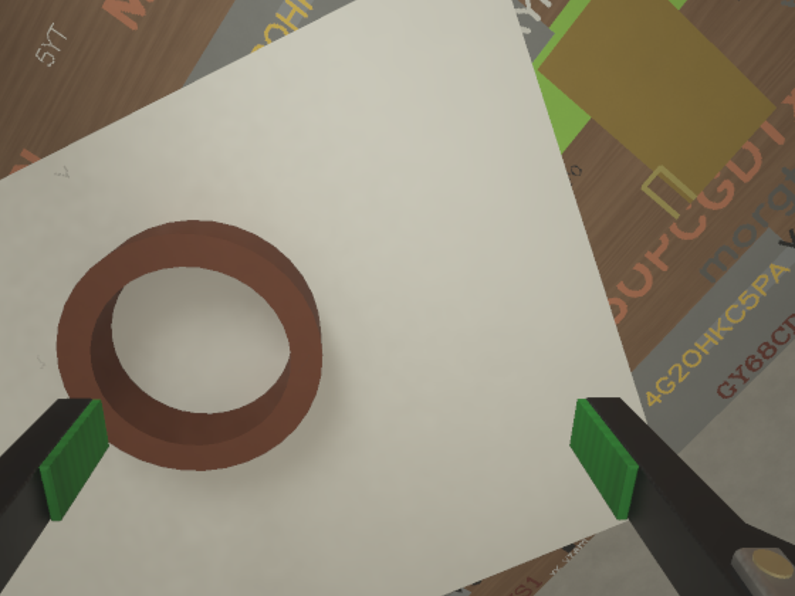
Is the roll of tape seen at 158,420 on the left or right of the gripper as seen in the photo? left
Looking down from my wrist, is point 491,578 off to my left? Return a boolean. false
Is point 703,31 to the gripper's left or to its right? right
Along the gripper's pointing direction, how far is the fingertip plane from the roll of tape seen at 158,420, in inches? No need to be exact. 4
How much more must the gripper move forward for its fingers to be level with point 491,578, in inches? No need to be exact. 4
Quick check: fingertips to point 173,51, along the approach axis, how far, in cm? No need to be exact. 11
